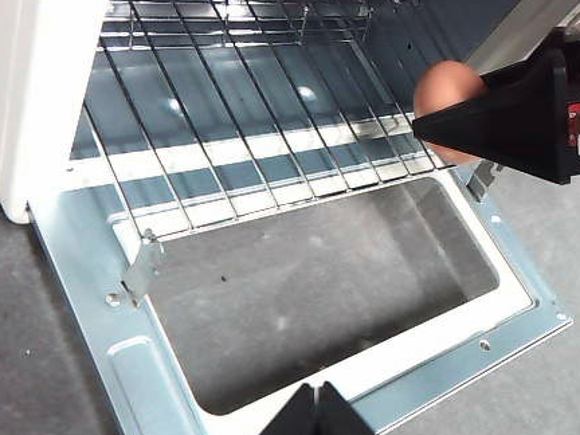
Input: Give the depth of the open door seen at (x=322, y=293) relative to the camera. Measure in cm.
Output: 37.0 centimetres
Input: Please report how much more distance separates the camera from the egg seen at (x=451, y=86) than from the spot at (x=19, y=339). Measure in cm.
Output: 5.2 centimetres
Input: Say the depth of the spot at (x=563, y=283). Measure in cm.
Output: 47.9 centimetres
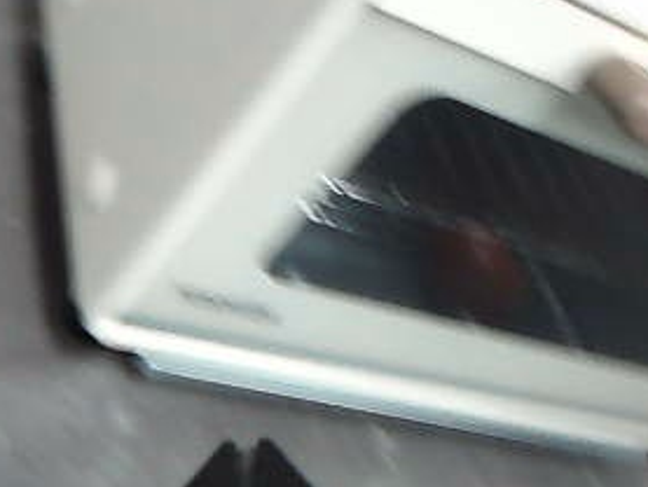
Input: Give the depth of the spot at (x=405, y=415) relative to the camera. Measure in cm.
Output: 43.9 centimetres
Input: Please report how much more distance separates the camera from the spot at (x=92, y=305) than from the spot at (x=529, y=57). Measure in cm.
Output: 4.5 centimetres
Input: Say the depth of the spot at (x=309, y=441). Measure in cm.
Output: 41.5 centimetres
